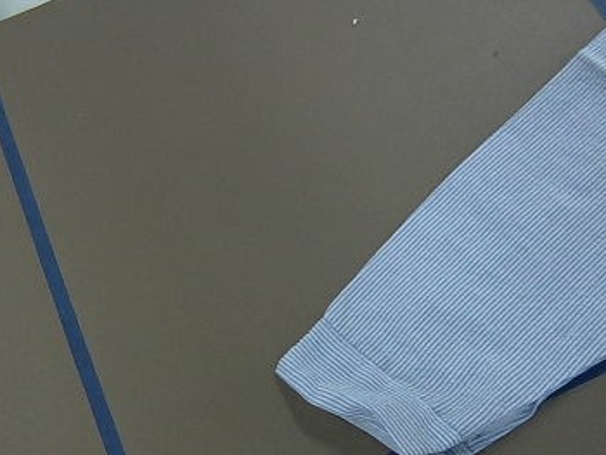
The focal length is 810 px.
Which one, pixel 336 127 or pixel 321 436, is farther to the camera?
pixel 336 127

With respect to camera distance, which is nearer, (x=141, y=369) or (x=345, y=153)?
(x=141, y=369)

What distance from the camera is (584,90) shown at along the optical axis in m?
0.53

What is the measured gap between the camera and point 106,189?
526mm

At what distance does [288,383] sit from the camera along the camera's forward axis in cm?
45.7

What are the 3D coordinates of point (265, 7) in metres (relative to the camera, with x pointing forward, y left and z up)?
(0.578, 0.026, 0.153)

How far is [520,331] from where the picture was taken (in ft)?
1.53

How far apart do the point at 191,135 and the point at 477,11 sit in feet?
0.69

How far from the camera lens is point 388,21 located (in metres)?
0.57

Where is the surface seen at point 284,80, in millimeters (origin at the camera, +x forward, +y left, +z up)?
(552, 13, 98)

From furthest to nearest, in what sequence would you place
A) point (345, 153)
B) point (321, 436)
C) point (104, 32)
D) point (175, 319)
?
point (104, 32) → point (345, 153) → point (175, 319) → point (321, 436)

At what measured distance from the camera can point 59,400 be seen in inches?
18.44

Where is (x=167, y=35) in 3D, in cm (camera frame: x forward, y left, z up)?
(57.5, 9.6, 13.4)

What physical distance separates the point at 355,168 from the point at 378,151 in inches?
0.74

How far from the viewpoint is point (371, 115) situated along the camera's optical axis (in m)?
0.54

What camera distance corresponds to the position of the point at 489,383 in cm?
44.8

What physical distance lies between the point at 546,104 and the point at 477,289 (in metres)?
0.14

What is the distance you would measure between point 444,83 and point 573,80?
82 mm

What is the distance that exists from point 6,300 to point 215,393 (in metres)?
0.15

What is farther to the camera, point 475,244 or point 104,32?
point 104,32

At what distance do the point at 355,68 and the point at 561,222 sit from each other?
16.9 cm

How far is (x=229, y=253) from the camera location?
1.644ft

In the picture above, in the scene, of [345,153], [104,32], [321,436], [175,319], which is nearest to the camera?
[321,436]
